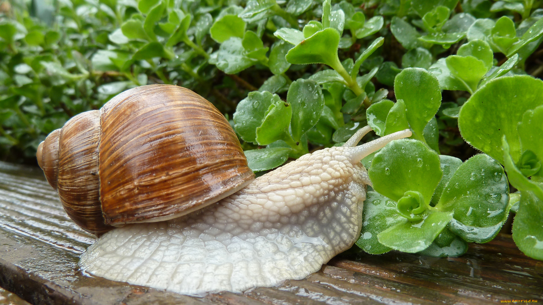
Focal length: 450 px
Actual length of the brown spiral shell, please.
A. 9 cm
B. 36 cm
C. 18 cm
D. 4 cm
D
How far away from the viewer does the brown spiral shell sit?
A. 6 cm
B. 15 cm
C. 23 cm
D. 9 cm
D
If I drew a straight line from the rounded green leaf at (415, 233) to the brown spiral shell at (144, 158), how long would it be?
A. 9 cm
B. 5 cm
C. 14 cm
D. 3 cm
B
